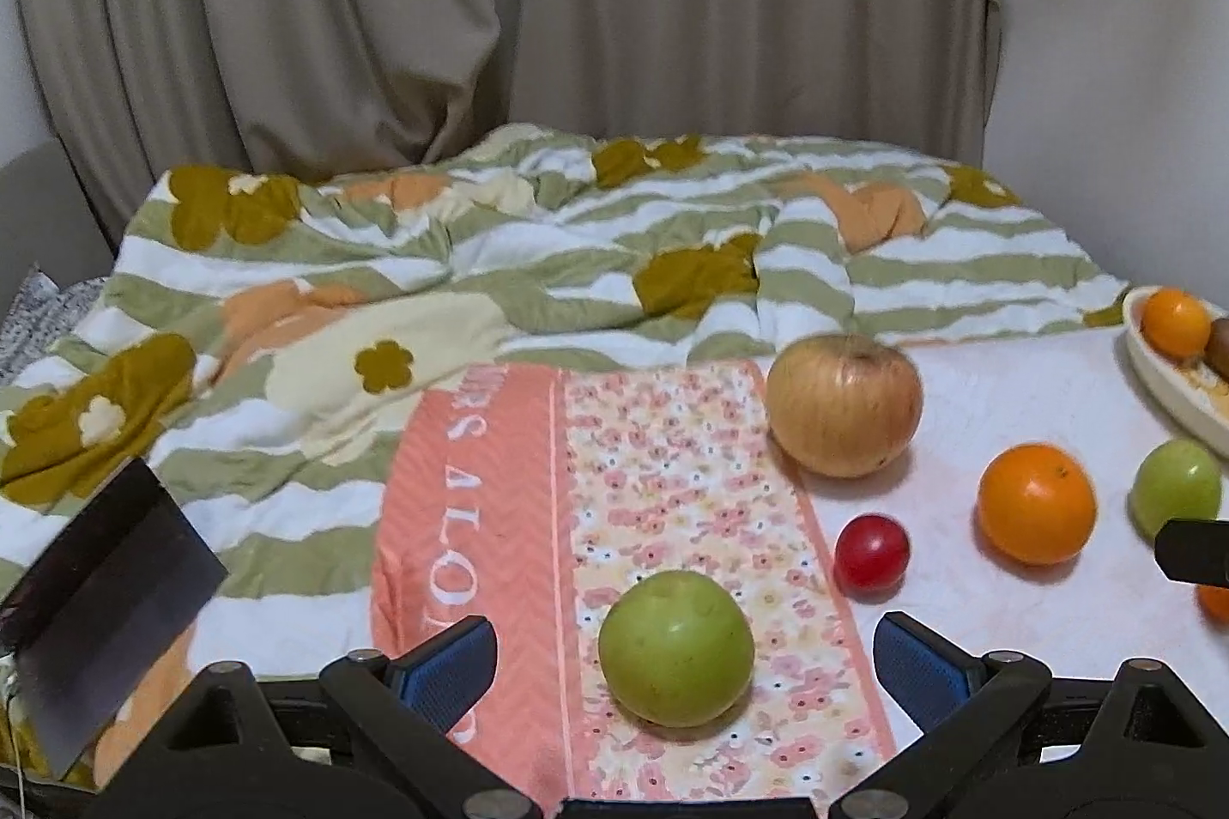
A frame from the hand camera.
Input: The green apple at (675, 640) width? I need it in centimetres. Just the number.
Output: 5.0
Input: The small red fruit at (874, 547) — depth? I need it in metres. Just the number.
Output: 0.243
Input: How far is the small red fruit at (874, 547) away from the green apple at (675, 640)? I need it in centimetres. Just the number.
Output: 9.4
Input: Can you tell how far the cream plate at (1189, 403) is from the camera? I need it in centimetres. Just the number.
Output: 30.4
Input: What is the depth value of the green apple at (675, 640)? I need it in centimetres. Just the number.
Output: 19.5
